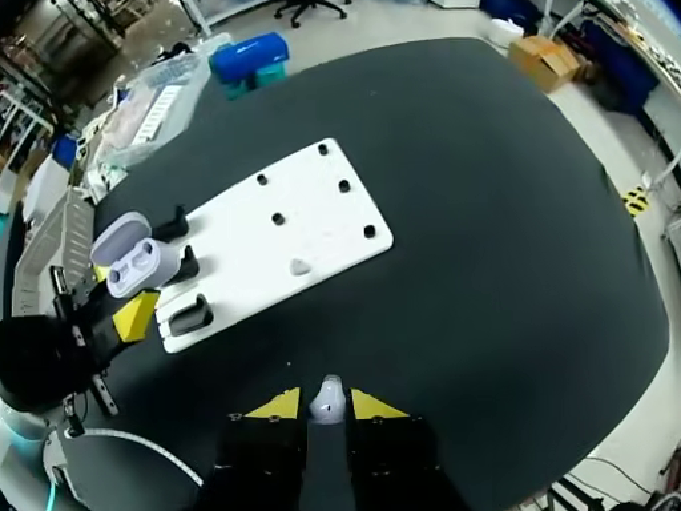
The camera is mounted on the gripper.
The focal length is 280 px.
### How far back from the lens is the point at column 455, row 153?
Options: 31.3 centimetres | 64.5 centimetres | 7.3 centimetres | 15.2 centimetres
31.3 centimetres

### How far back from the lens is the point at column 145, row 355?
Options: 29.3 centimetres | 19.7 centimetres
29.3 centimetres

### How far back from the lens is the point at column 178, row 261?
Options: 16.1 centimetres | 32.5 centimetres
16.1 centimetres

